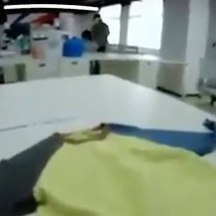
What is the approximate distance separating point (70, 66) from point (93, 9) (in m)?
4.537

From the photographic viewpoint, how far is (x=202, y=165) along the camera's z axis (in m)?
0.364

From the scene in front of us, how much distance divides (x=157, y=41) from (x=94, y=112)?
478.8 centimetres

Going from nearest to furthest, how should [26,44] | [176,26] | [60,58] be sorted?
[60,58], [176,26], [26,44]

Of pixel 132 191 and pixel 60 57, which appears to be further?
pixel 60 57

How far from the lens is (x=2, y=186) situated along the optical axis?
27.6 cm

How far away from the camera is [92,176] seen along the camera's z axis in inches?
12.57

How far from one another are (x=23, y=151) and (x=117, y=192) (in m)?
0.213

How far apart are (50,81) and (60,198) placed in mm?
880

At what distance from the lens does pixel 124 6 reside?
18.827 feet

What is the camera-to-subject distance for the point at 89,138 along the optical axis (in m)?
0.448

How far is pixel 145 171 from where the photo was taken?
34.1cm

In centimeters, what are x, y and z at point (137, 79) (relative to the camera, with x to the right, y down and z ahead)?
(44.7, -44.2, 321.5)

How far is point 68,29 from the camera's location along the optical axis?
5.950 m

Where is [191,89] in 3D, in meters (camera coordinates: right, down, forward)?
(1.779, -0.443, 4.261)

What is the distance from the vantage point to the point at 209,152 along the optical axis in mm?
433

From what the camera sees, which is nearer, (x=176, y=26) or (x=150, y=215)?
(x=150, y=215)
